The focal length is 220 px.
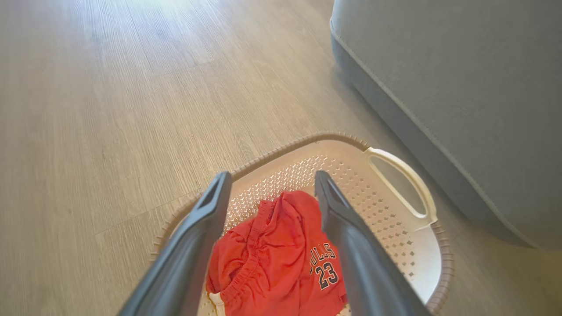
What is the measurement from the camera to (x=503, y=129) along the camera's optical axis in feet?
0.851

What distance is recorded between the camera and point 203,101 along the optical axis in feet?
1.659

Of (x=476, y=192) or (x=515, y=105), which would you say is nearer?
(x=515, y=105)

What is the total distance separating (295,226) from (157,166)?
0.289 meters

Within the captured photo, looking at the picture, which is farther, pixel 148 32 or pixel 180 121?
pixel 148 32

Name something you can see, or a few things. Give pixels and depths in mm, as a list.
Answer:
- cream basket (394,219): 300 mm

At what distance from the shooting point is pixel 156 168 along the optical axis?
418 millimetres

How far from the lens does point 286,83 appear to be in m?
0.560

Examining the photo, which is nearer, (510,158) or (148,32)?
(510,158)

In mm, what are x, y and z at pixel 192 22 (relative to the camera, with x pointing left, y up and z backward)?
(269, 400, -649)

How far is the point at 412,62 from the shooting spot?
33.5cm

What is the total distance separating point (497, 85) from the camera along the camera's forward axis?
0.822ft

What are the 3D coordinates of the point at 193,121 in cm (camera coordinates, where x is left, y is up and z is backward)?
(19.0, 6.8, -47.6)

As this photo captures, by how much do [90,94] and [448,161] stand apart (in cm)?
75.2

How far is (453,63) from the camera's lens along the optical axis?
0.937 feet

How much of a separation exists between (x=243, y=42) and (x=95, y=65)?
1.282 ft

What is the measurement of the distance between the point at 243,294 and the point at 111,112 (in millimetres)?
468

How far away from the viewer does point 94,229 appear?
0.358 metres
